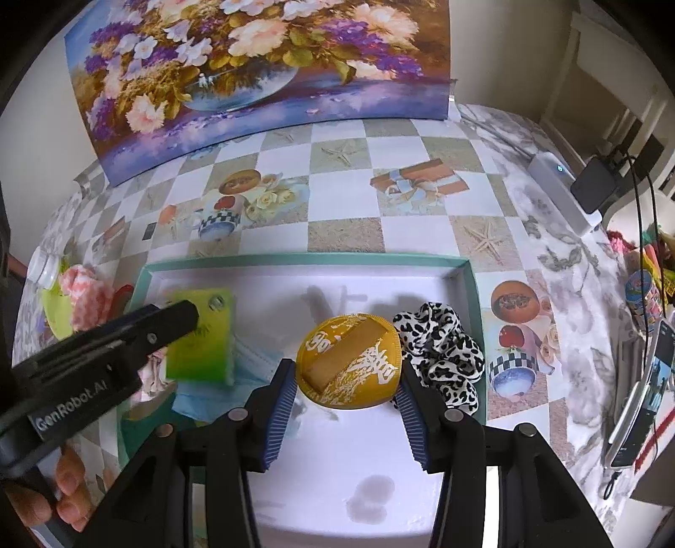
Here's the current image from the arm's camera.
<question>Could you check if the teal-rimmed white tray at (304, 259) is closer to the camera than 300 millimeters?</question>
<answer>yes</answer>
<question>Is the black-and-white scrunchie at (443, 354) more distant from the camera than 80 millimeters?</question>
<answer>yes</answer>
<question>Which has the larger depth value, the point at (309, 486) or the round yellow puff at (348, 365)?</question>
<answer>the point at (309, 486)</answer>
